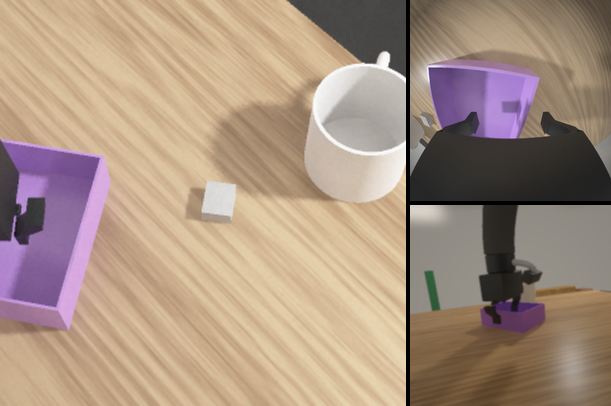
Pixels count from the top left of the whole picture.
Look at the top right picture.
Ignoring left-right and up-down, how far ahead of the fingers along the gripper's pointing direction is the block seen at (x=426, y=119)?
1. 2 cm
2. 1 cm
1
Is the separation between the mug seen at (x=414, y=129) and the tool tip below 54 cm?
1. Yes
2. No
1
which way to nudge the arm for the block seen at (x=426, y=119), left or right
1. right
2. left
2
